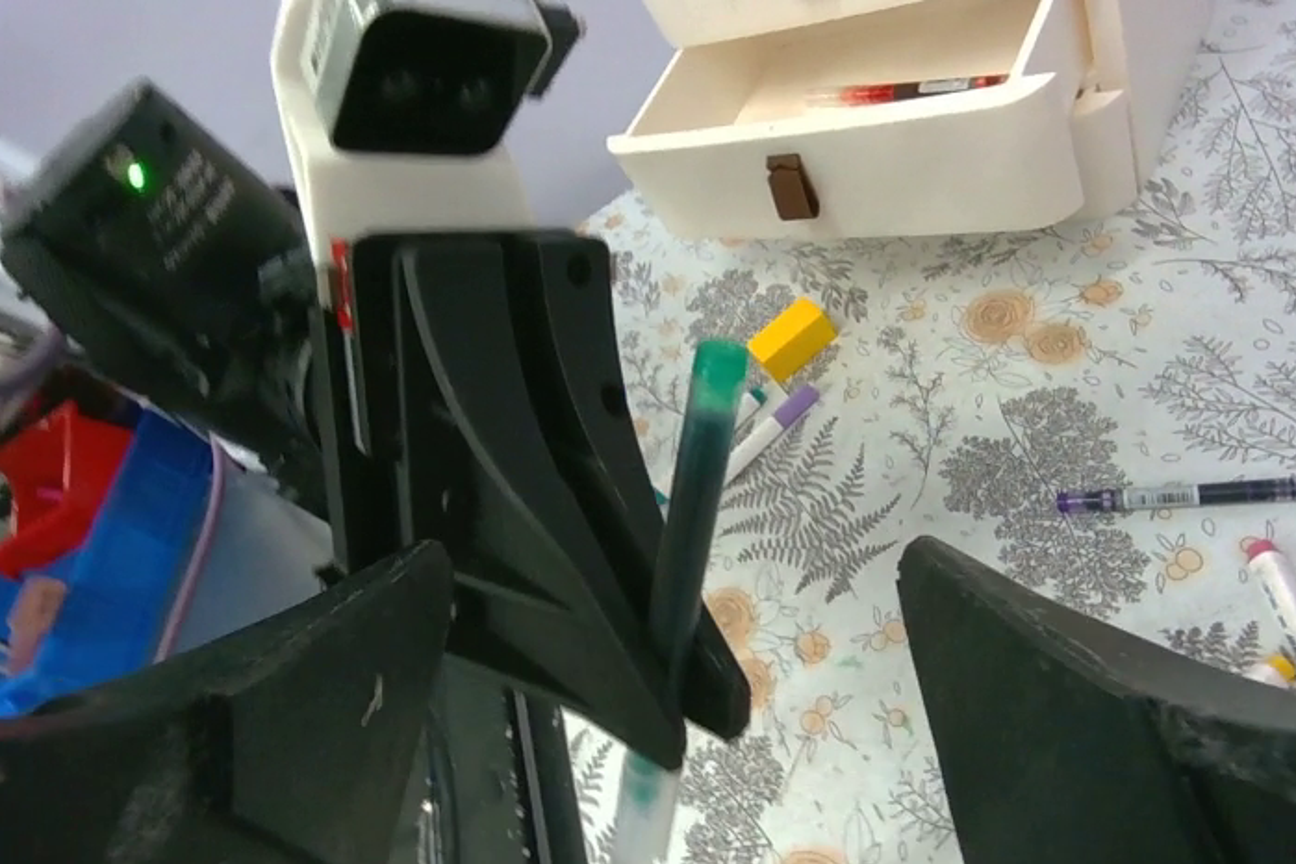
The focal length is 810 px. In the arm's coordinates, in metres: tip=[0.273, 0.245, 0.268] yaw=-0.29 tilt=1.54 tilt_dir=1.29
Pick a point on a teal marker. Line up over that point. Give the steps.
Teal marker: pixel (718, 393)
Spot straight below the gripper: (684, 561)
Error right in the picture ~ 0.019 m
Error up in the picture ~ 0.017 m
Picture right, in the arm's axes = (cos(yaw), sin(yaw)) = (cos(-0.29), sin(-0.29)) = (0.958, -0.286)
Picture up, in the arm's axes = (-sin(yaw), cos(yaw)) = (0.286, 0.958)
Move = error right * picture right + error up * picture up = 0.019 * (0.958, -0.286) + 0.017 * (0.286, 0.958) = (0.023, 0.011) m
Goal = tip + move = (0.273, 0.245) + (0.023, 0.011) = (0.296, 0.256) m
Distance to move = sqrt(0.023**2 + 0.011**2) = 0.025 m
Lined up already (within 0.02 m)? 0.025 >= 0.02, so no
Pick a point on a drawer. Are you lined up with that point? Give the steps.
Drawer: pixel (935, 165)
Spot straight below the gripper: (684, 561)
Error right in the picture ~ 0.065 m
Error up in the picture ~ 0.267 m
Picture right, in the arm's axes = (cos(yaw), sin(yaw)) = (cos(-0.29), sin(-0.29)) = (0.958, -0.286)
Picture up, in the arm's axes = (-sin(yaw), cos(yaw)) = (0.286, 0.958)
Move = error right * picture right + error up * picture up = 0.065 * (0.958, -0.286) + 0.267 * (0.286, 0.958) = (0.139, 0.237) m
Goal = tip + move = (0.273, 0.245) + (0.139, 0.237) = (0.412, 0.482) m
Distance to move = sqrt(0.139**2 + 0.237**2) = 0.275 m
Lined up (within 0.02 m)? 0.275 >= 0.02, so no
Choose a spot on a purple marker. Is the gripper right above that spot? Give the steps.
Purple marker: pixel (772, 427)
Spot straight below the gripper: (684, 561)
Error right in the picture ~ -0.074 m (measured in the arm's xy plane; from this camera angle, the point appears right of the landing spot)
Error up in the picture ~ 0.245 m
Picture right, in the arm's axes = (cos(yaw), sin(yaw)) = (cos(-0.29), sin(-0.29)) = (0.958, -0.286)
Picture up, in the arm's axes = (-sin(yaw), cos(yaw)) = (0.286, 0.958)
Move = error right * picture right + error up * picture up = -0.074 * (0.958, -0.286) + 0.245 * (0.286, 0.958) = (-0.001, 0.256) m
Goal = tip + move = (0.273, 0.245) + (-0.001, 0.256) = (0.272, 0.501) m
Distance to move = sqrt((-0.001)**2 + 0.256**2) = 0.256 m
Lined up (within 0.02 m)? 0.256 >= 0.02, so no
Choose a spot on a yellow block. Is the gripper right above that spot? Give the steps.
Yellow block: pixel (794, 338)
Spot straight below the gripper: (684, 561)
Error right in the picture ~ -0.047 m (measured in the arm's xy plane; from this camera angle, the point appears right of the landing spot)
Error up in the picture ~ 0.295 m
Picture right, in the arm's axes = (cos(yaw), sin(yaw)) = (cos(-0.29), sin(-0.29)) = (0.958, -0.286)
Picture up, in the arm's axes = (-sin(yaw), cos(yaw)) = (0.286, 0.958)
Move = error right * picture right + error up * picture up = -0.047 * (0.958, -0.286) + 0.295 * (0.286, 0.958) = (0.039, 0.296) m
Goal = tip + move = (0.273, 0.245) + (0.039, 0.296) = (0.312, 0.541) m
Distance to move = sqrt(0.039**2 + 0.296**2) = 0.299 m
Lined up (within 0.02 m)? 0.299 >= 0.02, so no
